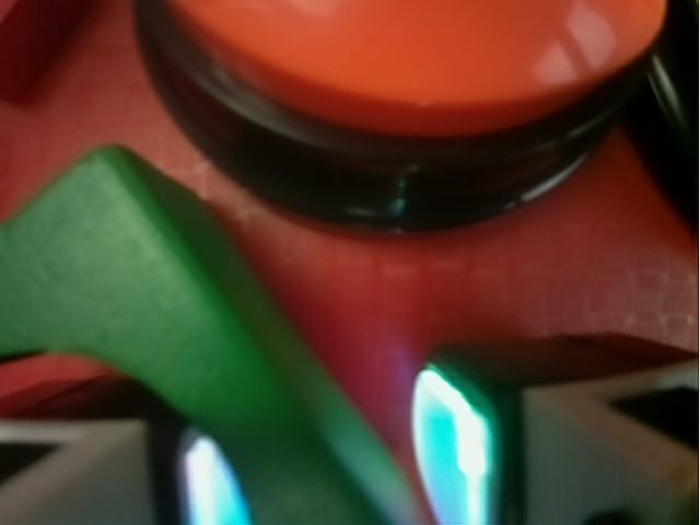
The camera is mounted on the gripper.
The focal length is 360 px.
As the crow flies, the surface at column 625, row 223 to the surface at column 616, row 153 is 1.5 centimeters.
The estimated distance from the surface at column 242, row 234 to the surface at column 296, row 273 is 1.3 centimeters.
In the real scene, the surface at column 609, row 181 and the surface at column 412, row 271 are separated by 4.5 centimeters, point to point.
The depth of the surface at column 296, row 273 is 6.9 centimeters.
